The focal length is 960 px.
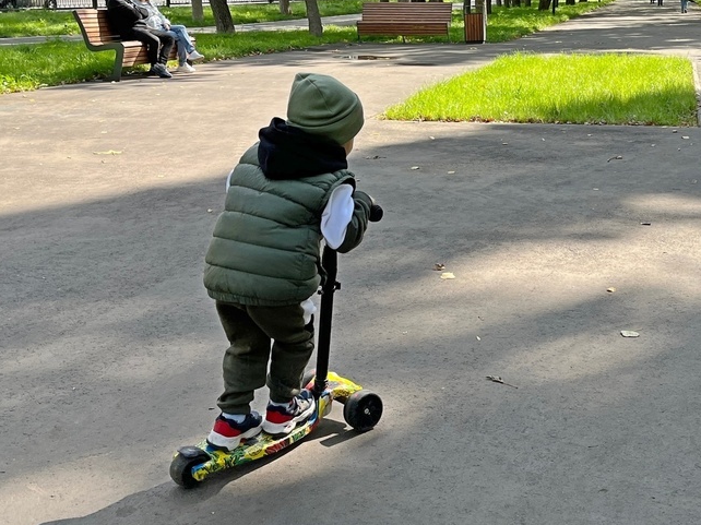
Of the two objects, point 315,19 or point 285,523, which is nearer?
point 285,523

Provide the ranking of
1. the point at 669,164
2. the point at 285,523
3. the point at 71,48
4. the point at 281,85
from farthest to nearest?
1. the point at 71,48
2. the point at 281,85
3. the point at 669,164
4. the point at 285,523

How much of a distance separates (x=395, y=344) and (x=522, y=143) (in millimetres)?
5090

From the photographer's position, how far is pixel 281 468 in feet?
10.3

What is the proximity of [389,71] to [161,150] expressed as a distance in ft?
24.3

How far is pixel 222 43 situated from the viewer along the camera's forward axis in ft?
61.7

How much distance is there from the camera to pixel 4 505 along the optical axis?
2.88 m

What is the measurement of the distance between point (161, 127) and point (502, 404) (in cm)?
690

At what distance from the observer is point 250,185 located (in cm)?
294

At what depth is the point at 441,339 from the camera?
4190mm

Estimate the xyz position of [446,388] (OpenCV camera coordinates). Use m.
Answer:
(0.37, 0.48, 3.71)

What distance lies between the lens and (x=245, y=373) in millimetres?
3098

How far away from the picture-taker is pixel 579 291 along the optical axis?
190 inches

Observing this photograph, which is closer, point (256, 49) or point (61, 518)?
point (61, 518)

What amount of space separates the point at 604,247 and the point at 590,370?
1.85 metres

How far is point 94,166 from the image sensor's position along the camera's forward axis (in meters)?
7.81

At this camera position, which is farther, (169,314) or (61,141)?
(61,141)

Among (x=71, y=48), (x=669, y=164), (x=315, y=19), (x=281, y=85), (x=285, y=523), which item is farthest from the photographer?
(x=315, y=19)

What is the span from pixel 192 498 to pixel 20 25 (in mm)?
22824

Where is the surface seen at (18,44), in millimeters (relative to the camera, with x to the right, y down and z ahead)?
(-6585, -4325, 18816)

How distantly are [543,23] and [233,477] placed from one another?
29627 millimetres

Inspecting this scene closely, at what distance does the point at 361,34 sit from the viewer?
22.3 metres

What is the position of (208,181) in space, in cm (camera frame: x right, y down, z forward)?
(-108, -61, 724)
